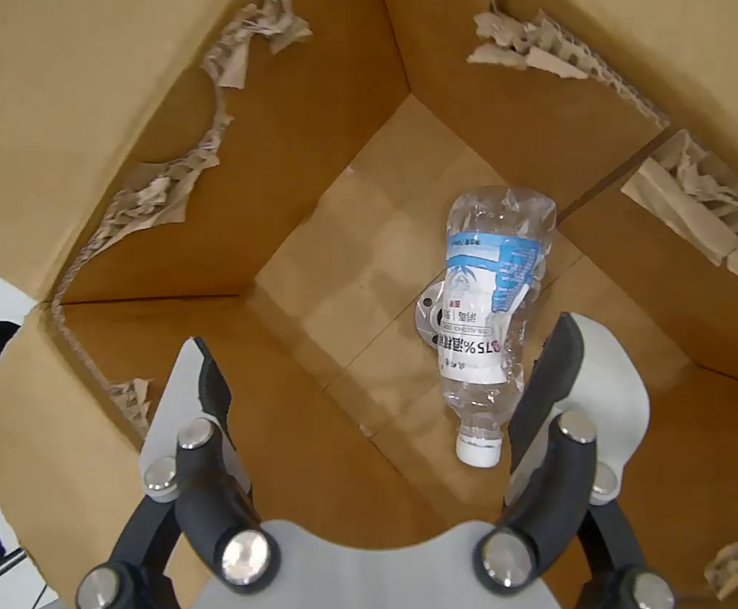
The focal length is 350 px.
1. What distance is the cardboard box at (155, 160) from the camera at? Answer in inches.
7
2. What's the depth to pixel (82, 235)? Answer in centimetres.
17
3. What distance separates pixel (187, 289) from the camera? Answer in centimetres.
27
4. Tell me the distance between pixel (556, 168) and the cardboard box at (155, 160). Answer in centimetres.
20
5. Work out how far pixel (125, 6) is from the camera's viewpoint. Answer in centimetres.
14
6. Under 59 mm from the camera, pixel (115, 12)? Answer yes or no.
no
